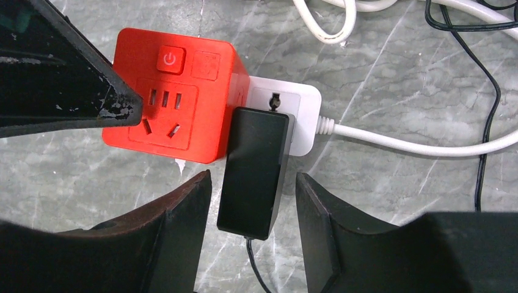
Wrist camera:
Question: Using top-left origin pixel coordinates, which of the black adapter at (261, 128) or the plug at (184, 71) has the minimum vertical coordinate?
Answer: The plug.

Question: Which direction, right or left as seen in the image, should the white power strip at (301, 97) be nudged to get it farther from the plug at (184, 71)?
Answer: Right.

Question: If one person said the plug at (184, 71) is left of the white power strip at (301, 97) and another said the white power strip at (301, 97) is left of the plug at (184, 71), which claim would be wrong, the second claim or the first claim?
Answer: The second claim.

